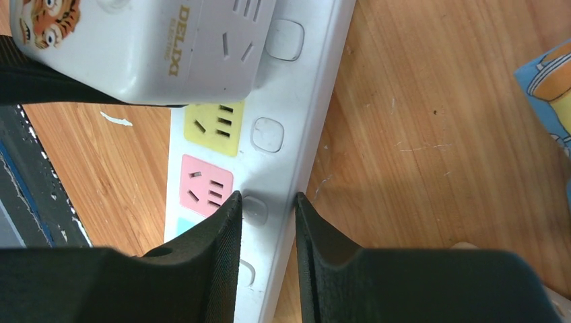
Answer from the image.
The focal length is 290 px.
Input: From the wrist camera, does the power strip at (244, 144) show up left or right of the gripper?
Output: left
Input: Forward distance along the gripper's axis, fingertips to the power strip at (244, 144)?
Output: 0.015 m
